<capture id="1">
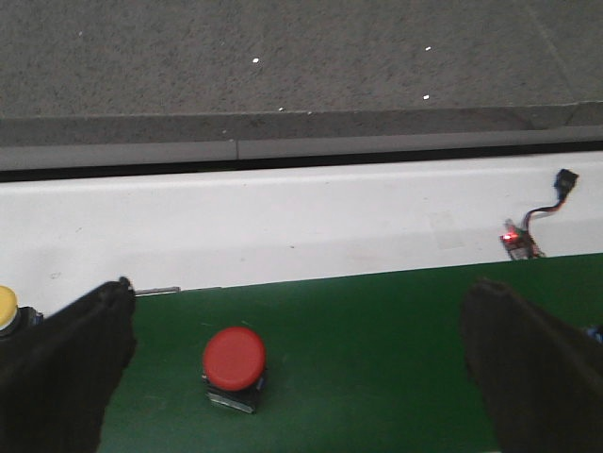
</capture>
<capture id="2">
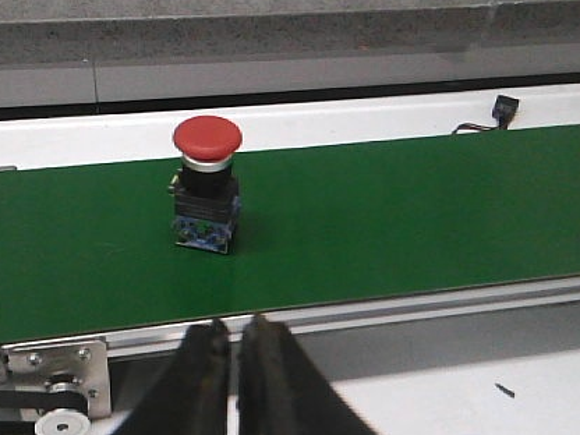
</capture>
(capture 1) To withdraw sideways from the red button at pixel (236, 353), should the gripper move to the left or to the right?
Right.
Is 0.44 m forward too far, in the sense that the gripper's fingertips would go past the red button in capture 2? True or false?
True.
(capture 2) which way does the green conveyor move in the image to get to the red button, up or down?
Up.
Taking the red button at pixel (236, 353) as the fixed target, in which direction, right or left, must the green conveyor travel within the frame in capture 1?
Left.
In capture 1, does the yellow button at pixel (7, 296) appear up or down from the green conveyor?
Up.
